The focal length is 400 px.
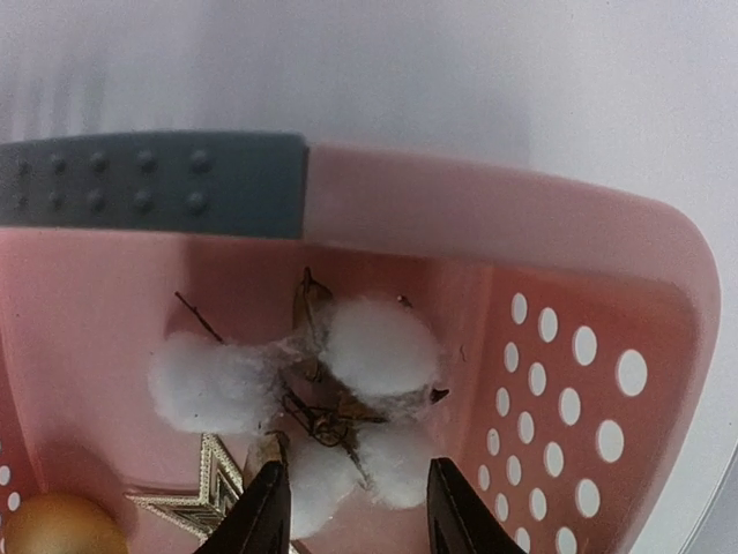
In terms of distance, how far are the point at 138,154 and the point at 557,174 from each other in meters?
0.129

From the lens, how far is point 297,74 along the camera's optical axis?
112 mm

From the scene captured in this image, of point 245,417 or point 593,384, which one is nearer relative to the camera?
point 593,384

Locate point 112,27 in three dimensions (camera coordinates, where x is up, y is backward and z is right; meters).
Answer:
(0.089, -0.101, -0.091)

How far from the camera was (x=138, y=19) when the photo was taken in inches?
4.02

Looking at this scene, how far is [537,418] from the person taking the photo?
0.306 ft

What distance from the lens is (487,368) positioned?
0.412ft

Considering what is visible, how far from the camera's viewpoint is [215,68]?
10.9 cm

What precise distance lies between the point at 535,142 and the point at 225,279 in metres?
0.113

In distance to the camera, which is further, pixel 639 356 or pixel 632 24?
pixel 632 24

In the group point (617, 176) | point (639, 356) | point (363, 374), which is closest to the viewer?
point (639, 356)

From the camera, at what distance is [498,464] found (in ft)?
0.362

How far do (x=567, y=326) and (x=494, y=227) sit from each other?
5.7cm

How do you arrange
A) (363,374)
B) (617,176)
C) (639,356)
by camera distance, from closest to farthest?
(639,356)
(363,374)
(617,176)

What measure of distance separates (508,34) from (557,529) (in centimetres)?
15.1

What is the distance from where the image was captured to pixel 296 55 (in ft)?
0.365

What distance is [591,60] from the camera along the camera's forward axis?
0.119 m

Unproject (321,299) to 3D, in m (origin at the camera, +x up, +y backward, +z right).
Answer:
(-0.007, -0.121, -0.015)

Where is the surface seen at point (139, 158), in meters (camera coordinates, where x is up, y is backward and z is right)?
(0.013, -0.037, -0.025)

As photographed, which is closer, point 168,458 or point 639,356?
point 639,356

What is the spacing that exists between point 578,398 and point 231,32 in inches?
5.66

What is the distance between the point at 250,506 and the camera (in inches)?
2.76

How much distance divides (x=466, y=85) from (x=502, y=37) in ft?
0.083
